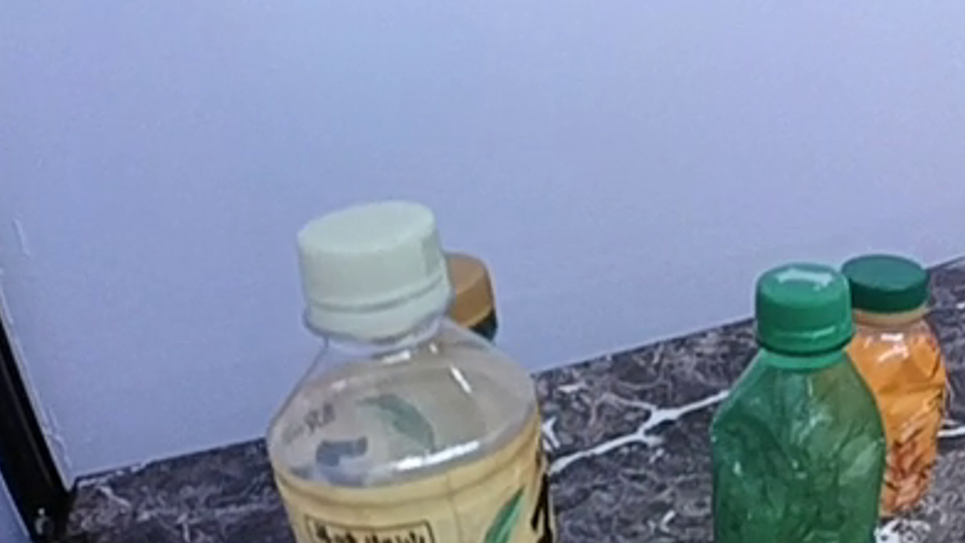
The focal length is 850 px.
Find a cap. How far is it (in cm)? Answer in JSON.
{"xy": [371, 257], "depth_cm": 16.1}
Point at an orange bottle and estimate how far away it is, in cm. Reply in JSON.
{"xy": [897, 356], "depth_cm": 34.1}
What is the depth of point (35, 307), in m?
0.47
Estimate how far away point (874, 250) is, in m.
0.65
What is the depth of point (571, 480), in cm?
43.6
